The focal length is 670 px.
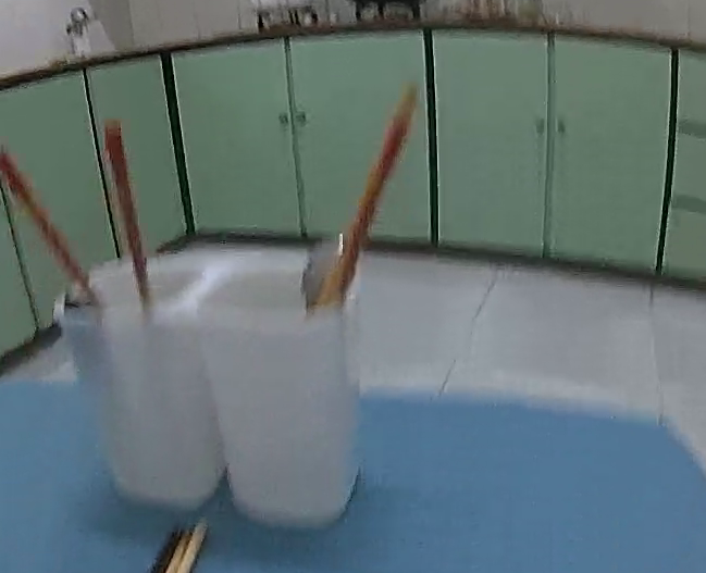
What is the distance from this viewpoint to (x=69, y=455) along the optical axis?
0.40m

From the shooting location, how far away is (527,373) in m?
1.48

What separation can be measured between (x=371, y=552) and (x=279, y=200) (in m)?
2.08

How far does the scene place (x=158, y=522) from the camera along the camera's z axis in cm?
33.4

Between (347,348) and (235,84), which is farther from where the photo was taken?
(235,84)

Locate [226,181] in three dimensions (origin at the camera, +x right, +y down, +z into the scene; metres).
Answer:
(-0.443, -0.391, 2.369)

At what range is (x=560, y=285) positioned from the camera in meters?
1.96

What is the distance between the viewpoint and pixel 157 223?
228.3 cm

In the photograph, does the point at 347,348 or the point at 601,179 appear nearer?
the point at 347,348

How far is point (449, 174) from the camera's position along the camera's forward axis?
2084 millimetres

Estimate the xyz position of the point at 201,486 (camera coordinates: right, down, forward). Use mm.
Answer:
(-83, 109, 349)

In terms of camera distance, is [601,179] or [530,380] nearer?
[530,380]

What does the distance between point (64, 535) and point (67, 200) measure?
1697mm

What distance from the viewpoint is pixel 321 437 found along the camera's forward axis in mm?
314

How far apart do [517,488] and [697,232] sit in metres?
1.80

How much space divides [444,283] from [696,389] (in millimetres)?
830

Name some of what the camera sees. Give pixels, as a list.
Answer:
- glass table (622, 515)

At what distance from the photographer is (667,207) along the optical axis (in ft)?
6.09
